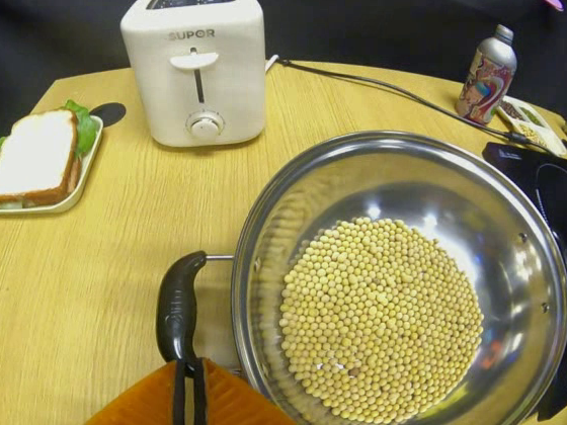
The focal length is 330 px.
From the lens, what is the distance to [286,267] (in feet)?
0.72

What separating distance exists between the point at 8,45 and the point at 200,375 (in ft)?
1.99

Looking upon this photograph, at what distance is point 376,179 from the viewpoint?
244 millimetres

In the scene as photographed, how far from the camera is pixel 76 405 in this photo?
0.488ft

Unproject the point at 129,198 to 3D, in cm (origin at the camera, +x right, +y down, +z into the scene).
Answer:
(-13.6, -1.5, 26.4)

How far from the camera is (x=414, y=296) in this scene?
0.23m

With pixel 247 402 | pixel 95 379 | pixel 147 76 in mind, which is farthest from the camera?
pixel 147 76

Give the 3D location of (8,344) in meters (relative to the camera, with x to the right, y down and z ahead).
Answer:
(-0.204, 0.117, 0.161)

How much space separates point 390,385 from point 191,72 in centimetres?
30.0

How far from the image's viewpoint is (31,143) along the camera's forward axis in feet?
0.81

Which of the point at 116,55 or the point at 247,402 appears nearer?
the point at 247,402

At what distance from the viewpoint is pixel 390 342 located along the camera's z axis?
206mm

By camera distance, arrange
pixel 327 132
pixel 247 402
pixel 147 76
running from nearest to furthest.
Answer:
1. pixel 247 402
2. pixel 147 76
3. pixel 327 132

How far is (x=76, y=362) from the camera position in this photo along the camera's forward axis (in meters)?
0.17

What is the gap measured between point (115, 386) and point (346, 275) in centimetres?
18.6

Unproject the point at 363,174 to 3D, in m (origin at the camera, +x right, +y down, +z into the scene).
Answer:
(0.061, -0.032, 0.237)

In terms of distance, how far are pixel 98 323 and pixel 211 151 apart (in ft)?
0.68

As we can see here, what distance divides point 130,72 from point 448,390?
58.0cm

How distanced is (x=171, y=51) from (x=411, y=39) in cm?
45.8

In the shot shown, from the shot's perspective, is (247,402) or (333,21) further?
(333,21)

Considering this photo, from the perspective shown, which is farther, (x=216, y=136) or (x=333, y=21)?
(x=333, y=21)

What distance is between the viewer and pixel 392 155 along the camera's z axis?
229 millimetres

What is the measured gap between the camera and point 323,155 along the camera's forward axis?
0.687 feet
